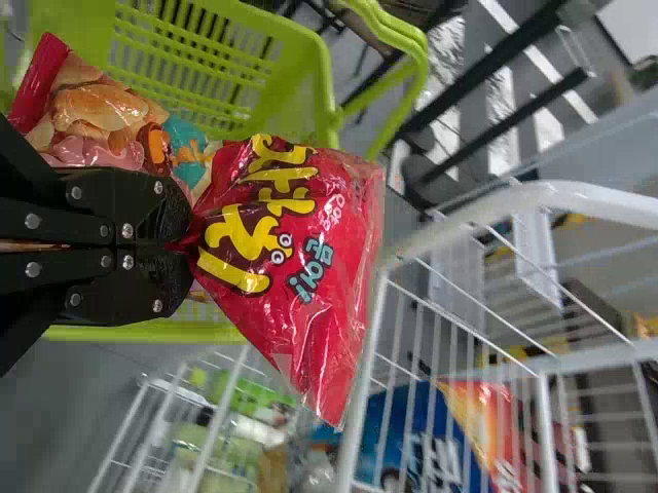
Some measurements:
closer one? the point at (424, 147) / the point at (598, 234) the point at (598, 234)
closer one? the point at (508, 417) / the point at (596, 228) the point at (508, 417)
closer one? the point at (431, 449) / the point at (489, 210) the point at (489, 210)
What is the distance between the camera and the point at (497, 158)? ~2.9 m
How long would a straight line from the point at (508, 417) to the point at (424, 147) be? ~2.0 m
Based on this photo, what's the distance between the point at (489, 210) and the point at (598, 234)? ~1.7 m
